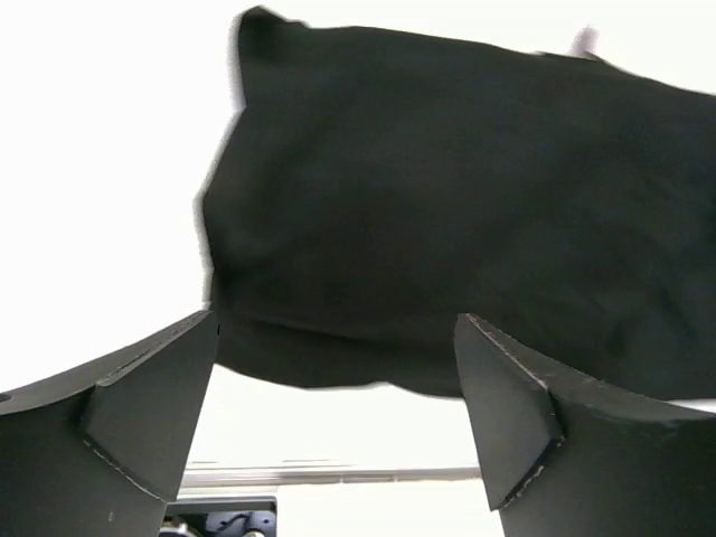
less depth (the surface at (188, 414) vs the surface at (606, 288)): The surface at (188, 414).
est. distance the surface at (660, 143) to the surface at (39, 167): 40 cm.
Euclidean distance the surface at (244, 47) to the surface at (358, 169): 10 cm.
